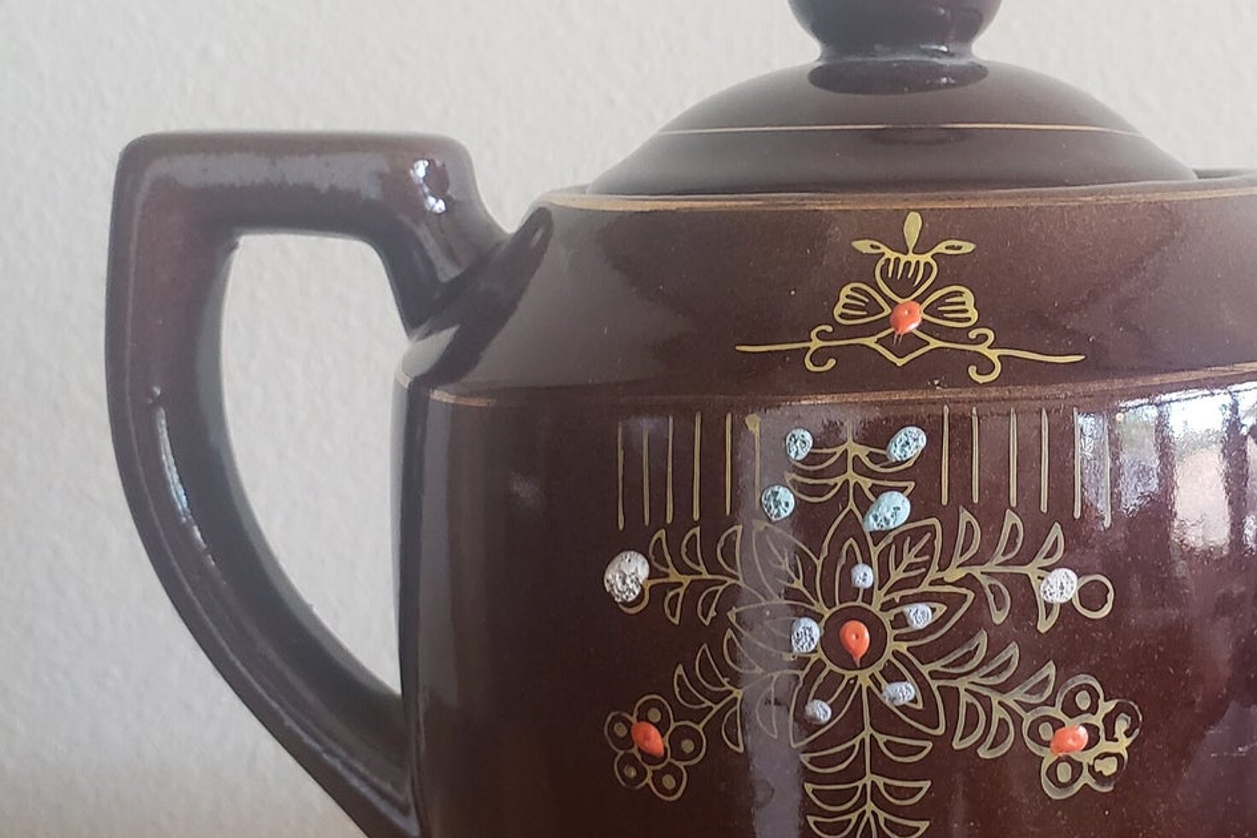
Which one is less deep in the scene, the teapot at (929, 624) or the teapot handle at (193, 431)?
The teapot
